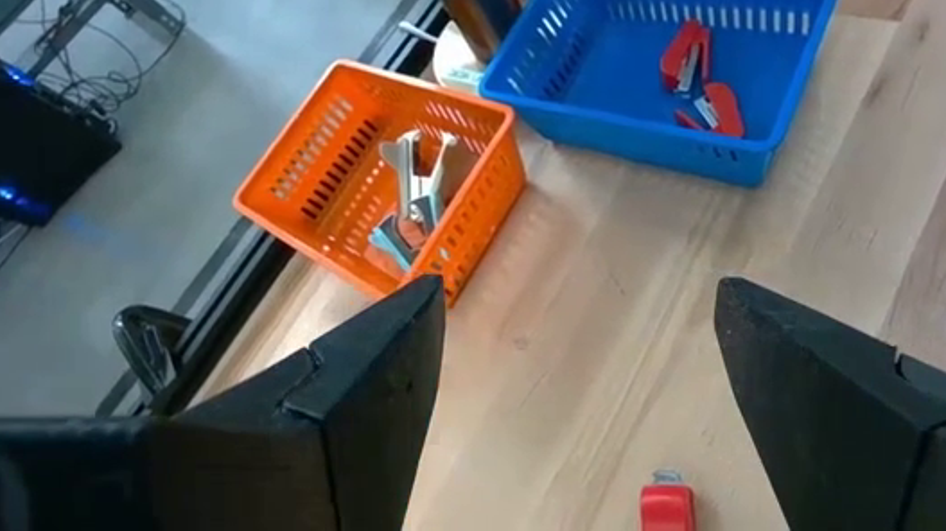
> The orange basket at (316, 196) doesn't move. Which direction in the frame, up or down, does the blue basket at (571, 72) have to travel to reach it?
down
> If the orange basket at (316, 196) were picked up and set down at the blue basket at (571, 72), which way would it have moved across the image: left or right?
right
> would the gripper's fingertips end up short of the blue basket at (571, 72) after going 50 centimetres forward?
No
